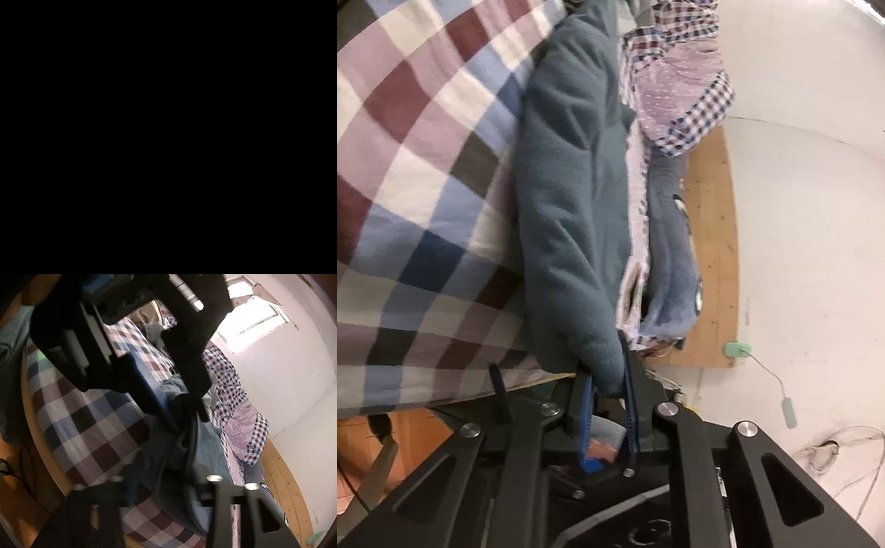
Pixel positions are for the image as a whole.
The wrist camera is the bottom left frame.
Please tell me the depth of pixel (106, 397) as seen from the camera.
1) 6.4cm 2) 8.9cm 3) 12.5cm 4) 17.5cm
3) 12.5cm
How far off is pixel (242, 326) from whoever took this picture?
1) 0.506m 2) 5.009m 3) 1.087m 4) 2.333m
3) 1.087m
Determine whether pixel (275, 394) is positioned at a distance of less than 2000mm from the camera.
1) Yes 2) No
1) Yes
